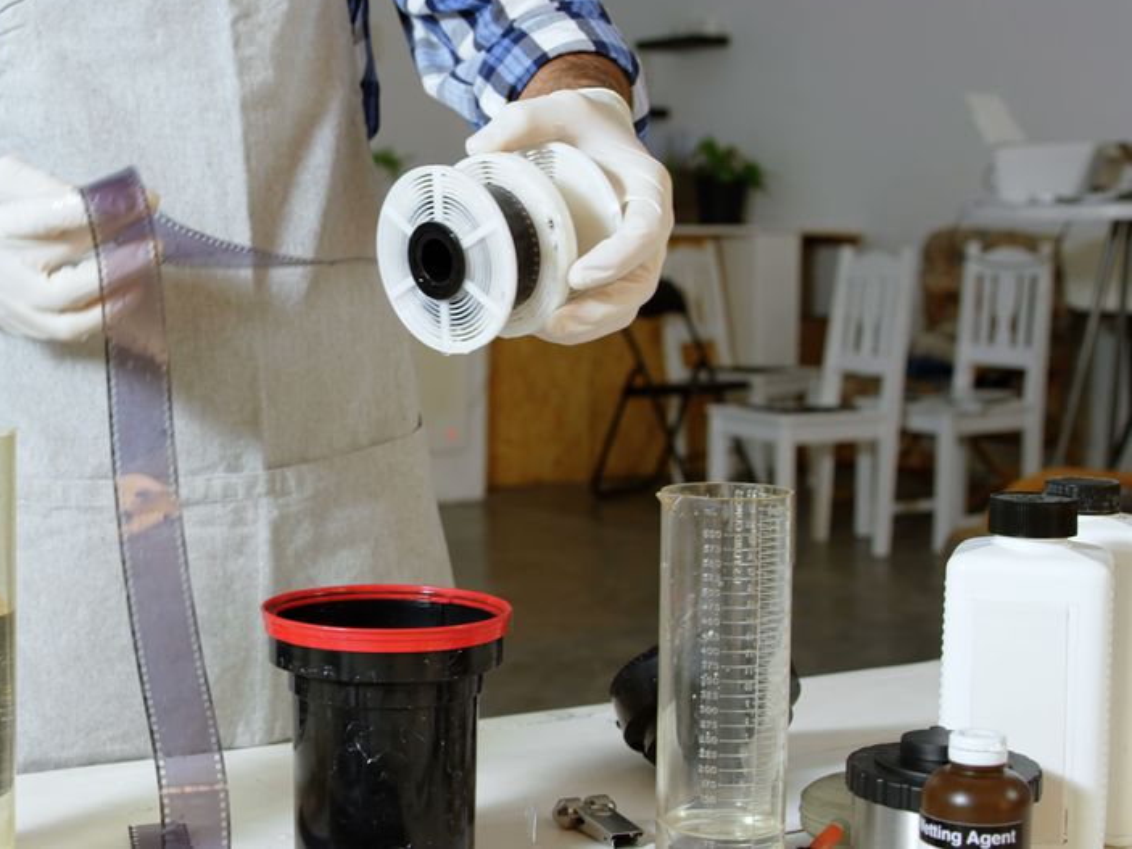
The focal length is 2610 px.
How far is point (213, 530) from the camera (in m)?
1.381
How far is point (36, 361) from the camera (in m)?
1.405
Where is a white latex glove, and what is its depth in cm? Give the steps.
Position in the image: (630, 179)
Opposite edges: (567, 91), (628, 324)
Size in pixels = √((628 − 567)² + (324 − 91)²) = 241 px
Actual size ≈ 11.7 cm
Depth = focal length × actual size ÷ size in pixels = 2610 × 11.7 ÷ 241 = 126.7 cm
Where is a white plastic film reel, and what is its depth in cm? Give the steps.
Position in the image: (488, 242)
Opposite edges: (390, 300), (606, 176)
Size in pixels = √((606 − 390)² + (300 − 176)²) = 249 px
Actual size ≈ 11.2 cm
Depth = focal length × actual size ÷ size in pixels = 2610 × 11.2 ÷ 249 = 117.4 cm
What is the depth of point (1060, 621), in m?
1.086
